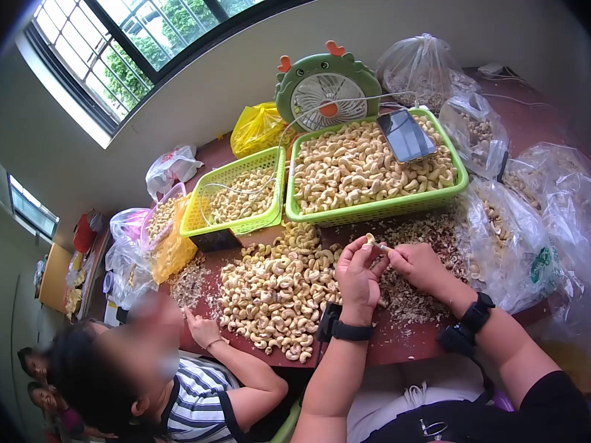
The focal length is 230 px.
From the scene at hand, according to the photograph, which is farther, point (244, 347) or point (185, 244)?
point (185, 244)

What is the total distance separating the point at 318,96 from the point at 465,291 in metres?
0.507

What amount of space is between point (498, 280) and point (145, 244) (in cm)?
104.6

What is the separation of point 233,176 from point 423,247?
0.576 metres

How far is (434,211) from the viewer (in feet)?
1.305

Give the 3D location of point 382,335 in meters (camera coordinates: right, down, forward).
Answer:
(0.147, 0.192, 0.329)

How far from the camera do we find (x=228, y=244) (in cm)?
60.3

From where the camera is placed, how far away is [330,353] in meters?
0.304

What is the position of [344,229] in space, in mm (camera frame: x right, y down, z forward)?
(103, 16, 475)

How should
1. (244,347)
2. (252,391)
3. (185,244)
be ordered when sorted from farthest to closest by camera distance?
(185,244) > (244,347) > (252,391)

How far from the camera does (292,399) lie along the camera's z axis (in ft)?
1.207

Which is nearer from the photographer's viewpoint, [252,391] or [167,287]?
[252,391]

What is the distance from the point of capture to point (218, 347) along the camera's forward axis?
382mm

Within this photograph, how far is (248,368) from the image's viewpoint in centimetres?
35.8

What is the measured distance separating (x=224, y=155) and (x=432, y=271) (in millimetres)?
898

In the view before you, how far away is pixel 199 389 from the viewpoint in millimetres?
314

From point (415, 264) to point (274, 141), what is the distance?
531mm

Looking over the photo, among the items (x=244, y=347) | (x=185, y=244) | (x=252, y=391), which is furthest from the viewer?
(x=185, y=244)

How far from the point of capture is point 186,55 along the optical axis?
826 mm

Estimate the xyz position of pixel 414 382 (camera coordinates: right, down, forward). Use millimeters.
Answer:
(255, 345, 348)

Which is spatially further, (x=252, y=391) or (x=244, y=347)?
(x=244, y=347)

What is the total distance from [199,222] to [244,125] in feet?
1.154

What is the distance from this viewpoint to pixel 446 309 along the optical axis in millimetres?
300
